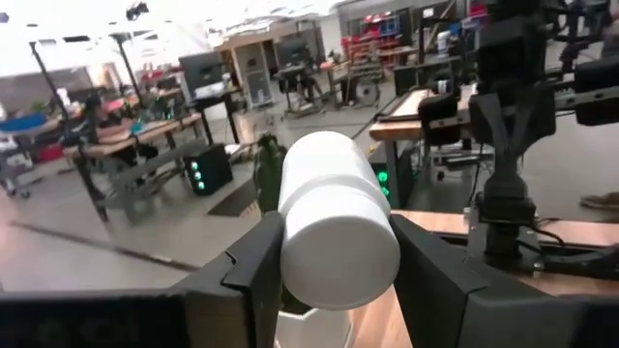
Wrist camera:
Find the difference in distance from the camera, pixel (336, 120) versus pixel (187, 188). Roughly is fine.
About 1.1 metres

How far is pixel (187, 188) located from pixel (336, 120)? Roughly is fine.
About 2.5 metres

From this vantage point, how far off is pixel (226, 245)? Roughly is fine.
About 2.6 metres

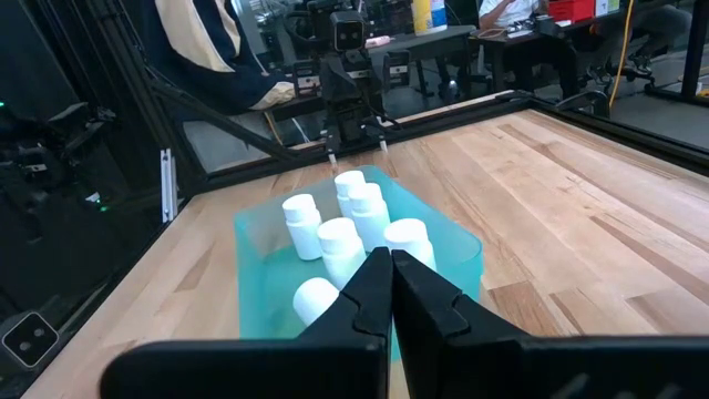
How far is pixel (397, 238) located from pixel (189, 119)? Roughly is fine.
About 0.7 metres

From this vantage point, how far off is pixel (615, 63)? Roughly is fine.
About 2.8 metres

